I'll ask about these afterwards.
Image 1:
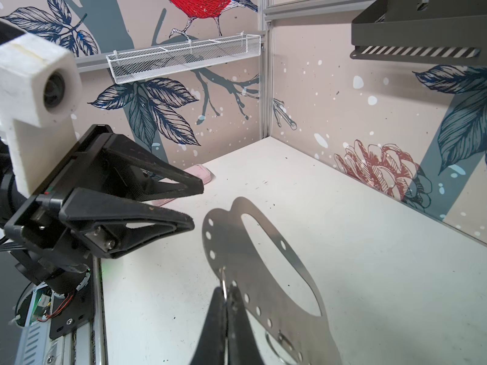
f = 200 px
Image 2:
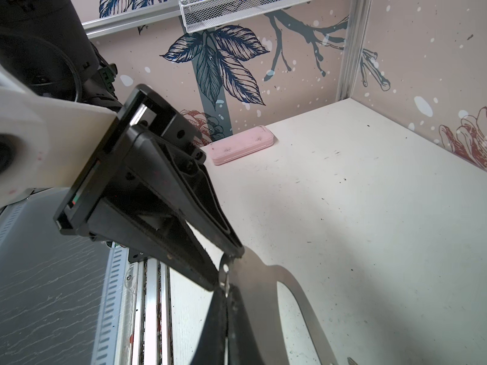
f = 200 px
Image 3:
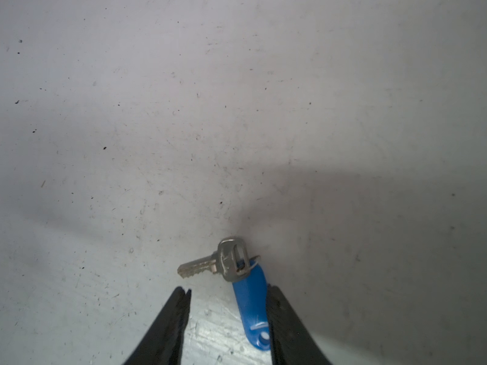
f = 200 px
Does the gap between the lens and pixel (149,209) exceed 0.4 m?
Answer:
no
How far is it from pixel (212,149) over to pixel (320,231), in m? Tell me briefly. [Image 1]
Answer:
It comes to 0.524 m.
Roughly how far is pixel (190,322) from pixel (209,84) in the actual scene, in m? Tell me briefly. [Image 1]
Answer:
approx 0.676 m
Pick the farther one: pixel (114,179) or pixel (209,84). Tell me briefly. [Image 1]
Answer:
Pixel (209,84), it's more distant.
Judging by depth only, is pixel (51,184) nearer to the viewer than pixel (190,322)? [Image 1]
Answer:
yes
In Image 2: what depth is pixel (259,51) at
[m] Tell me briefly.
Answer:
0.657 m, roughly.
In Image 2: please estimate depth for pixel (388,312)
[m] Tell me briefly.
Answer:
Depth: 0.332 m.
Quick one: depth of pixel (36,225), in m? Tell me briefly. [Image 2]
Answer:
Its depth is about 0.546 m.
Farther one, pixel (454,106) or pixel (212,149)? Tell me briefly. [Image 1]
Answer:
Pixel (212,149), I'd say.
